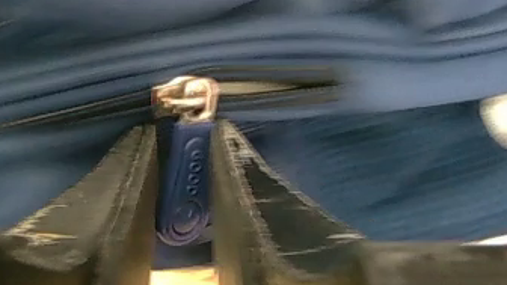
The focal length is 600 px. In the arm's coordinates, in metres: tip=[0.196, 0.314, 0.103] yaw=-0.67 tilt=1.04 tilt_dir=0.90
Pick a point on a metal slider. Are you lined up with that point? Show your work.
Metal slider: pixel (186, 95)
Where the gripper would land, going straight down: (181, 133)
Offset right in the picture ≈ 0.002 m
Offset up in the picture ≈ 0.009 m
Picture right, in the arm's axes = (cos(yaw), sin(yaw)) = (cos(-0.67), sin(-0.67)) = (0.784, -0.621)
Picture up, in the arm's axes = (-sin(yaw), cos(yaw)) = (0.621, 0.784)
Move = offset right × picture right + offset up × picture up = 0.002 × (0.784, -0.621) + 0.009 × (0.621, 0.784) = (0.007, 0.006) m
Goal = tip + move = (0.196, 0.314) + (0.007, 0.006) = (0.203, 0.320) m
Length of the move = √(0.007² + 0.006²) = 0.009 m
Lined up (within 0.02 m)? 0.009 < 0.02, so yes
